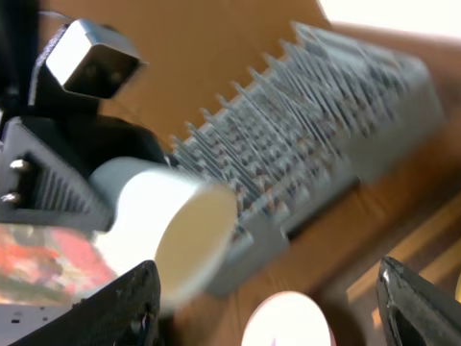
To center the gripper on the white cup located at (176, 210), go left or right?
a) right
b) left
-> b)
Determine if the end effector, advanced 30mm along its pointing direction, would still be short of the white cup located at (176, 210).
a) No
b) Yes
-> b)
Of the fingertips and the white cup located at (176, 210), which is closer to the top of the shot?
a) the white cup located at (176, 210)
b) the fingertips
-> a)
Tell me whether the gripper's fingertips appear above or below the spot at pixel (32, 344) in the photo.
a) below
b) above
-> b)
